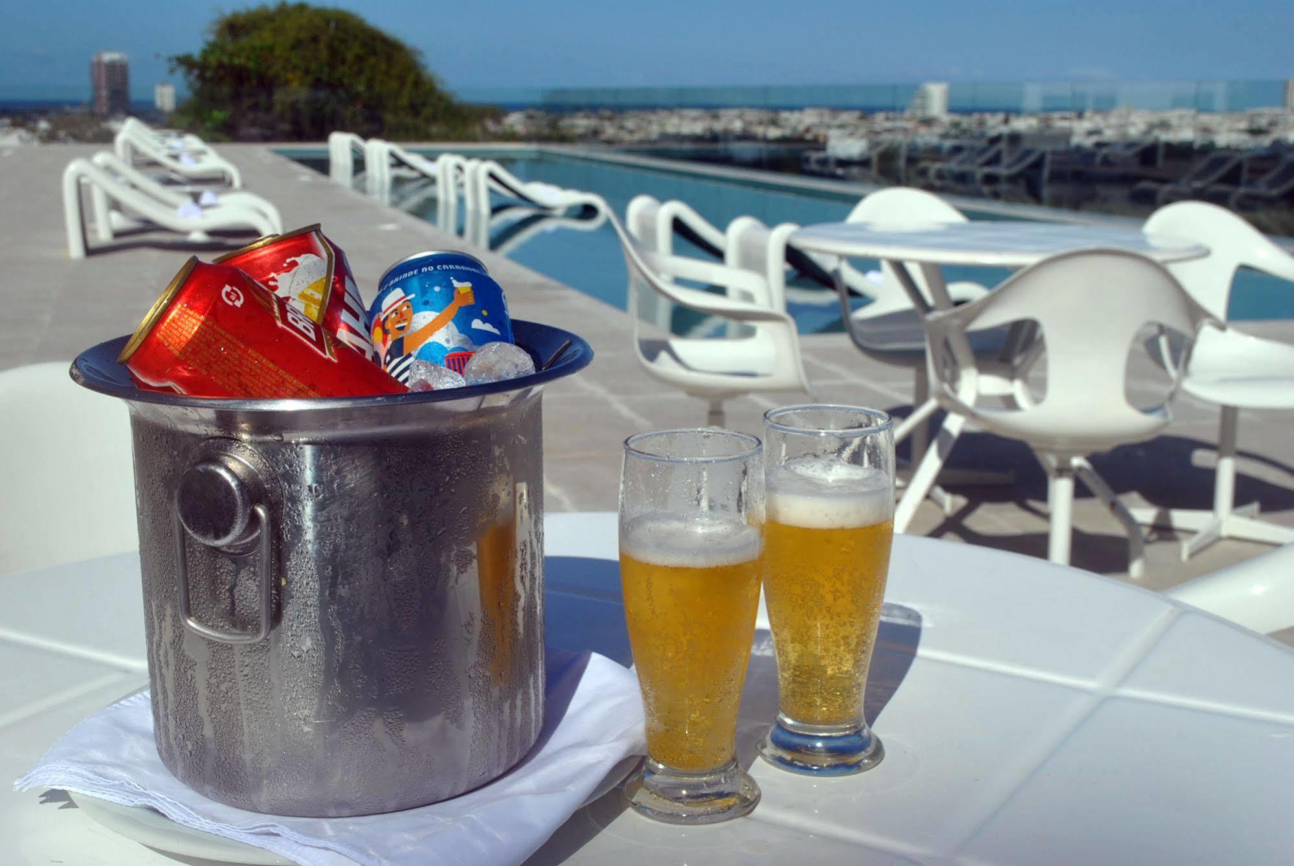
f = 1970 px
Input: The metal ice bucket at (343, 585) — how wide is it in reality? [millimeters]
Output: 233
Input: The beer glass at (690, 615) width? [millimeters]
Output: 58
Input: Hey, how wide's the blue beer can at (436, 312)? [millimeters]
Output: 65
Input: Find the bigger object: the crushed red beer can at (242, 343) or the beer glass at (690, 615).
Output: beer glass
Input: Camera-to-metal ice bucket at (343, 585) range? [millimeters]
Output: 832
